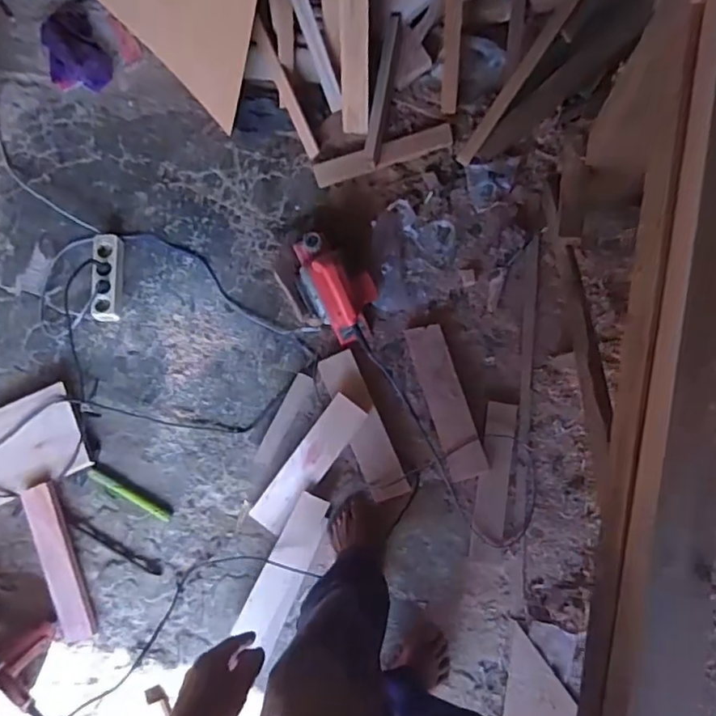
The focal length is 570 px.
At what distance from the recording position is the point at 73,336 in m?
1.34

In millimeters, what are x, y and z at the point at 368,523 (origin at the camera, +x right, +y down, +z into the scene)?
(24, 373, 1227)

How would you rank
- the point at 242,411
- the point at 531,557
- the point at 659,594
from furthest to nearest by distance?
the point at 242,411
the point at 531,557
the point at 659,594

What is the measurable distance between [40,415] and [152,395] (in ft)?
0.80

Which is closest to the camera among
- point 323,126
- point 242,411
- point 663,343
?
point 663,343

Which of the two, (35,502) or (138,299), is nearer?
(35,502)

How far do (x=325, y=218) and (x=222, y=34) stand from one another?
1.444 ft

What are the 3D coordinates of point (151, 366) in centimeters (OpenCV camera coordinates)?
(-48.5, 2.6, 134.9)

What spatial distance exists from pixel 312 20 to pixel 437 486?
1077 millimetres

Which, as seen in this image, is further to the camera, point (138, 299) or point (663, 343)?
point (138, 299)

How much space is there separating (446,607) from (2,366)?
1.19 metres

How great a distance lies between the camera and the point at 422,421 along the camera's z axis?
128.9 cm

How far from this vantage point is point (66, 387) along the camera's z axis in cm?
129.8

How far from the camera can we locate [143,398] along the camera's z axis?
133.6 centimetres

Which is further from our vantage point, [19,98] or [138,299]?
[19,98]

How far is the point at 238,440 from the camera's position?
1.29m

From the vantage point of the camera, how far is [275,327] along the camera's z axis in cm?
135.3

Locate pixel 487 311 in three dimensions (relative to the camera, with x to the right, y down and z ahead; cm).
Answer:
(30.1, -10.2, 133.6)

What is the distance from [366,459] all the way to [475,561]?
33.0 centimetres

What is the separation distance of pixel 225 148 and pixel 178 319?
1.493 feet

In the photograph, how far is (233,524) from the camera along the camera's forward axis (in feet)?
4.13

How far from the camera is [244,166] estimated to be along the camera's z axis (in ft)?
4.86

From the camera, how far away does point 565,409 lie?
125.5 cm
